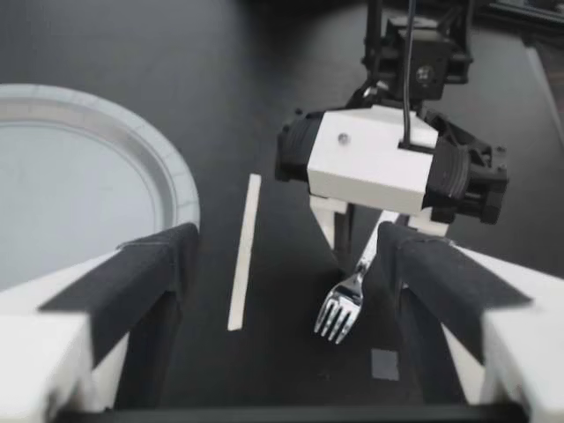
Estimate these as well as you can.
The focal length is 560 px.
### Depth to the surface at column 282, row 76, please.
About 21.8 inches

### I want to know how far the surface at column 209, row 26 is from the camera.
About 22.9 inches

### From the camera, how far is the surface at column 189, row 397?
About 13.7 inches

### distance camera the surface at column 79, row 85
About 19.4 inches

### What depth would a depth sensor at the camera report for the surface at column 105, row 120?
About 17.9 inches

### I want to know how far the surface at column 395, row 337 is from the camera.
About 15.7 inches

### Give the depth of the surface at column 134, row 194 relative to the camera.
About 16.9 inches

